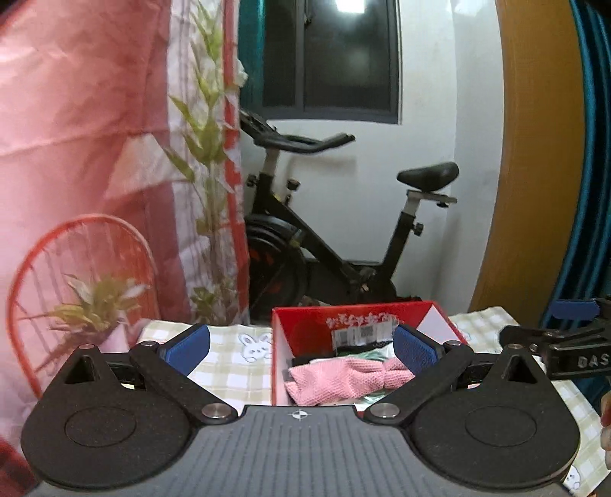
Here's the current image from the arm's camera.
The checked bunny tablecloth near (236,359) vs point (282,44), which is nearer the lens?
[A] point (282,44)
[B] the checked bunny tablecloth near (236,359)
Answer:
B
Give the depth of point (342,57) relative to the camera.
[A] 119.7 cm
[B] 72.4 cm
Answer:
A
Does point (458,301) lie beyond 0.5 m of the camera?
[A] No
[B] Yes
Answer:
B
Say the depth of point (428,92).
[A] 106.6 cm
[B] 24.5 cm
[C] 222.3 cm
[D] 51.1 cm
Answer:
A
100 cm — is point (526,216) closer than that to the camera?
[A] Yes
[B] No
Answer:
A
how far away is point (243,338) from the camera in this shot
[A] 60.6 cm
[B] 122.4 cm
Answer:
A
